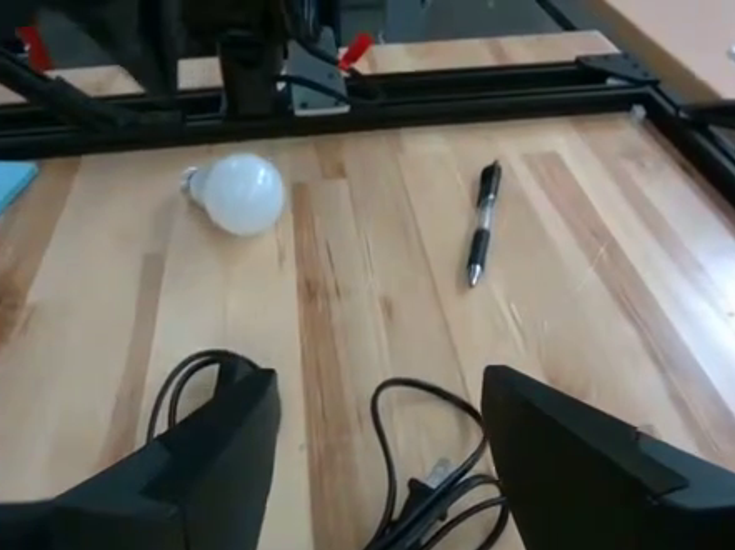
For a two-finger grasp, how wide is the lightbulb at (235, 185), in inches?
Looks like 2 inches.
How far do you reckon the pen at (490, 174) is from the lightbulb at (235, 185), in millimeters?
202 millimeters or so.
